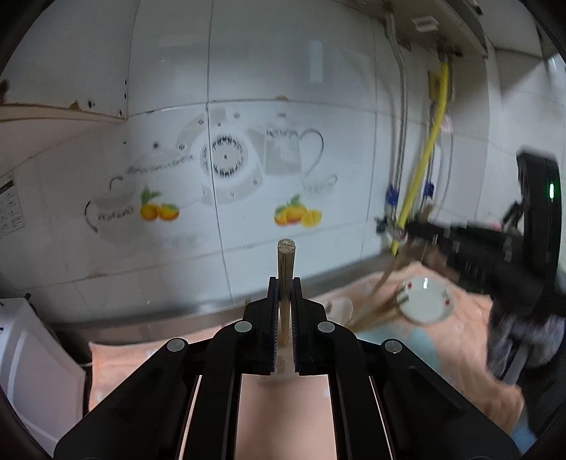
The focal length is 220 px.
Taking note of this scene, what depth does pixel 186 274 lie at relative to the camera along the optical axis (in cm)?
36.1

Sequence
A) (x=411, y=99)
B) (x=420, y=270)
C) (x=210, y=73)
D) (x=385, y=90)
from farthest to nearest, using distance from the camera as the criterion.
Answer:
1. (x=420, y=270)
2. (x=411, y=99)
3. (x=385, y=90)
4. (x=210, y=73)

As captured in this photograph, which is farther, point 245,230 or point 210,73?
point 245,230

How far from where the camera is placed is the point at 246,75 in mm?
267

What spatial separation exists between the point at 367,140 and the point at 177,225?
394 millimetres

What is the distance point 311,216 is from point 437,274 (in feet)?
1.760

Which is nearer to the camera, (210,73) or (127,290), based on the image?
(210,73)

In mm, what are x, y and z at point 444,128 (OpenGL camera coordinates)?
(447, 279, -441)

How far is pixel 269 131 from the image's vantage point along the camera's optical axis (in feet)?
1.052

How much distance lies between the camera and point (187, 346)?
2.60 inches

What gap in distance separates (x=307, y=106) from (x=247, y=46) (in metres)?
0.146

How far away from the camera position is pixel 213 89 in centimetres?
25.9

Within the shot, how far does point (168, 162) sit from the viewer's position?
27.7 cm

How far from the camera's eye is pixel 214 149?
29.9 centimetres

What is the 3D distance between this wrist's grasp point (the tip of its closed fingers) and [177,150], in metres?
0.260

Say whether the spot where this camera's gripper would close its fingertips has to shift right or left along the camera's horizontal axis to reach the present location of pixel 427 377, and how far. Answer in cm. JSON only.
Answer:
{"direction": "right", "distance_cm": 4.5}

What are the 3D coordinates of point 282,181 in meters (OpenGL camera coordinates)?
(-0.005, 0.079, -0.365)

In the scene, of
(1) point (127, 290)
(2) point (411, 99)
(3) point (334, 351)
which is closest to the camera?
(3) point (334, 351)

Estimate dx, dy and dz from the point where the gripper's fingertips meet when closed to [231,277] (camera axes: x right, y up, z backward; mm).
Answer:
(-104, -60, -273)

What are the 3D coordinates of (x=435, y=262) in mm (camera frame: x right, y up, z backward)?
(514, -117, -607)

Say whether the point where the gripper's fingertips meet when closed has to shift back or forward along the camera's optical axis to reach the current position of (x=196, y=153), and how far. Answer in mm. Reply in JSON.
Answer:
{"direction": "forward", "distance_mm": 159}

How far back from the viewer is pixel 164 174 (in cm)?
28.1

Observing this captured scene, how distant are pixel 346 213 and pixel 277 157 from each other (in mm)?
198

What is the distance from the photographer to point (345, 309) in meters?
0.376

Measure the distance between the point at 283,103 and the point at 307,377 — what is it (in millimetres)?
501

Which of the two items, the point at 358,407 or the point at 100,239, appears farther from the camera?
the point at 100,239

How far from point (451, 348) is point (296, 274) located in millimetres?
443
